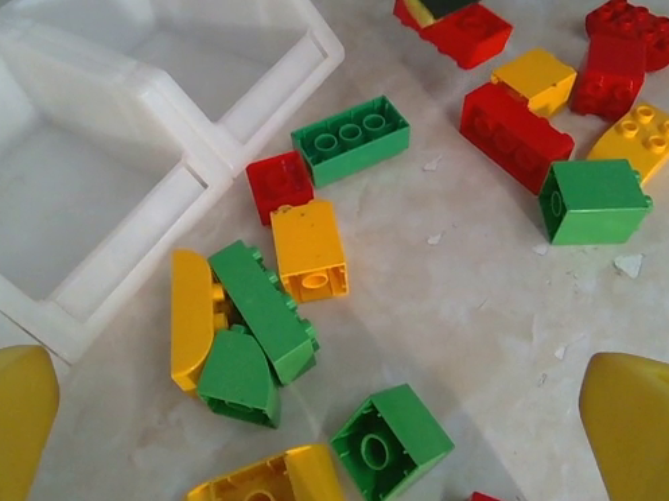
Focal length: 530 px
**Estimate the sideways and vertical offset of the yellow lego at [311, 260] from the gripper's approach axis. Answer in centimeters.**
left 0.2 centimeters, down 7.0 centimeters

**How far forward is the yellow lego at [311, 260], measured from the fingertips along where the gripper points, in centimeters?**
approximately 14.0 centimeters

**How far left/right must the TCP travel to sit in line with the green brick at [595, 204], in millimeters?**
right 134 millimeters

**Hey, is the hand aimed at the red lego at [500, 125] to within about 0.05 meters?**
no

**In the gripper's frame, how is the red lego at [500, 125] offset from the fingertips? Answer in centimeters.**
right 10.2 centimeters, down 2.8 centimeters, forward 21.2 centimeters

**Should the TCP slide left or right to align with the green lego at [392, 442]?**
right

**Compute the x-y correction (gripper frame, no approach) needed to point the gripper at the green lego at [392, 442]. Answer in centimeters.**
right 3.0 centimeters, down 10.9 centimeters

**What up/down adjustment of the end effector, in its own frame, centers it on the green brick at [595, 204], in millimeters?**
down 47 millimeters

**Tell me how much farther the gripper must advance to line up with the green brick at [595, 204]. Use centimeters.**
approximately 15.5 centimeters

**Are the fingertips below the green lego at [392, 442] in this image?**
no

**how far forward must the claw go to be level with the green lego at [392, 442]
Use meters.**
approximately 0.072 meters

